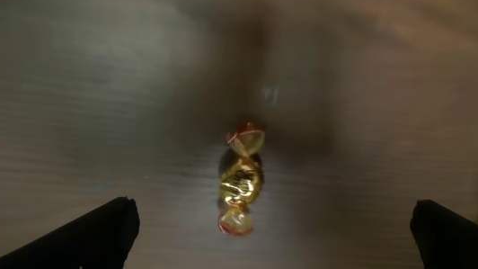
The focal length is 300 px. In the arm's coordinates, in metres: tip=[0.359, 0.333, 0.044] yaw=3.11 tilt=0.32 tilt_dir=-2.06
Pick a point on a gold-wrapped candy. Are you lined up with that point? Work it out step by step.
Gold-wrapped candy: pixel (239, 181)
Going straight down, the gripper lands at: (263, 144)
Gap right in the image ~ -0.013 m
Gap up in the image ~ -0.015 m
Image right, in the arm's axes = (cos(yaw), sin(yaw)) = (cos(3.11), sin(3.11)) = (-1.000, 0.032)
Image up, in the arm's axes = (-sin(yaw), cos(yaw)) = (-0.032, -1.000)
Move = gap right * image right + gap up * image up = -0.013 * (-1.000, 0.032) + (-0.015) * (-0.032, -1.000) = (0.013, 0.015) m
Goal = tip + move = (0.359, 0.333) + (0.013, 0.015) = (0.372, 0.348) m
Length of the move = sqrt(0.013**2 + 0.015**2) = 0.01985 m
Lined up (within 0.02 m)? 0.01985 < 0.02, so yes
